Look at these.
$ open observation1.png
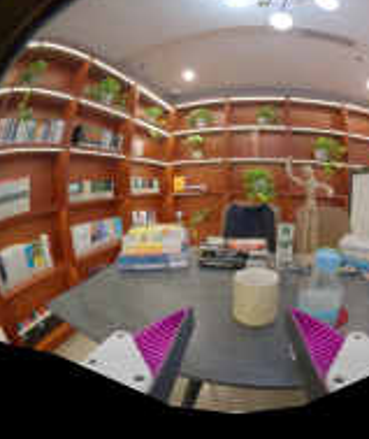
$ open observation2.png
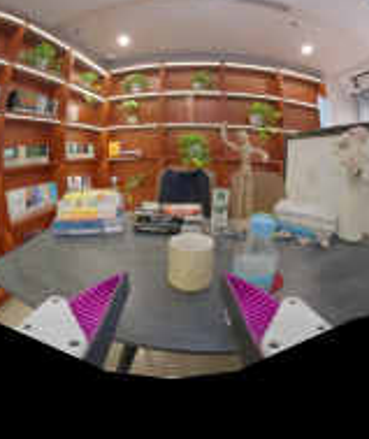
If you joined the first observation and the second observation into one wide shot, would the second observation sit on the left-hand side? no
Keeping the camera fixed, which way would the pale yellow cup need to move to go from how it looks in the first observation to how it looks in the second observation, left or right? left
